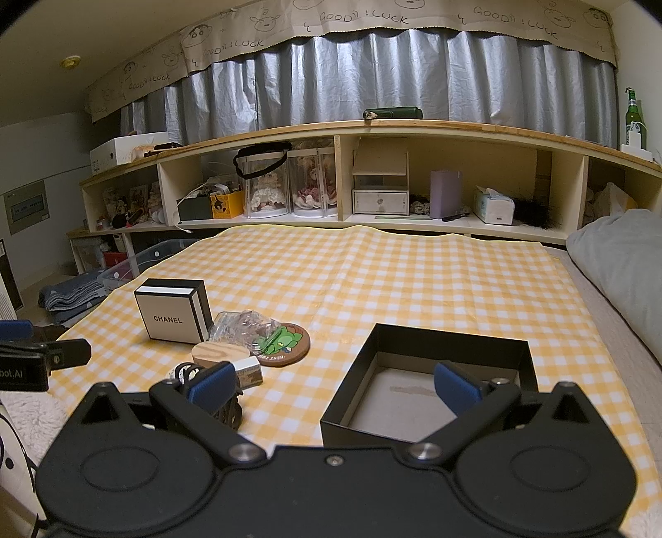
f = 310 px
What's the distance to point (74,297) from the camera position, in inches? I'd say 38.0 inches.
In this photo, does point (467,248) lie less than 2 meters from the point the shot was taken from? yes
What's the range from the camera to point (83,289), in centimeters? It's about 101.5 centimeters away.
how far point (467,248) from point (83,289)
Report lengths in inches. Somewhere around 58.2 inches.
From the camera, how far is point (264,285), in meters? Around 0.624 meters.
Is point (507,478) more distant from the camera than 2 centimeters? yes
